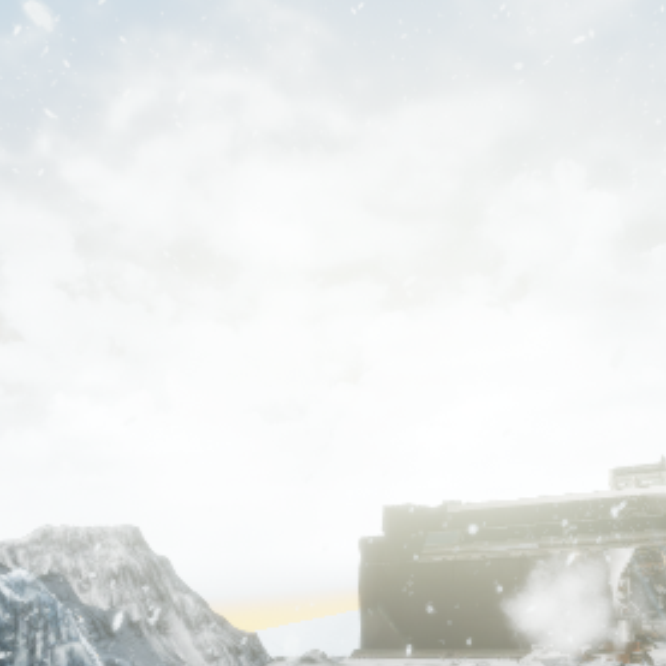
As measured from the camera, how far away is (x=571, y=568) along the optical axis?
22.8m

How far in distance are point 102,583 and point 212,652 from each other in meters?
3.94

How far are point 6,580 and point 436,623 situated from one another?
42.2 feet

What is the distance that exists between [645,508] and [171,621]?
1516 cm

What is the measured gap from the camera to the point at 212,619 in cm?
2437

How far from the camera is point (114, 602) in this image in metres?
23.2

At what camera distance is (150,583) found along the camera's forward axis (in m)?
24.2

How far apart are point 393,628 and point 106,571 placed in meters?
9.32

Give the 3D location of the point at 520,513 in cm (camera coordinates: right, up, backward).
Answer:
(664, -642, -2626)

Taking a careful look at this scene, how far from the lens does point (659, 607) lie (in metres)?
27.0

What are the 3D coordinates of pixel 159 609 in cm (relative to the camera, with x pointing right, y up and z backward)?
(-512, -850, -2370)

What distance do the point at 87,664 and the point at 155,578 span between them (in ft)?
19.1

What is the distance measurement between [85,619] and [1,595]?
268 cm

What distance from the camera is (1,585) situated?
2125 centimetres

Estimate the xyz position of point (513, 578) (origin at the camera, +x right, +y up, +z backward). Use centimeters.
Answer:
(570, -775, -2344)

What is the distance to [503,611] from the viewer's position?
76.7 ft

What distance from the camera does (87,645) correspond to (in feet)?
65.0

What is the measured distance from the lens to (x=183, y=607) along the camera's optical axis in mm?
24178
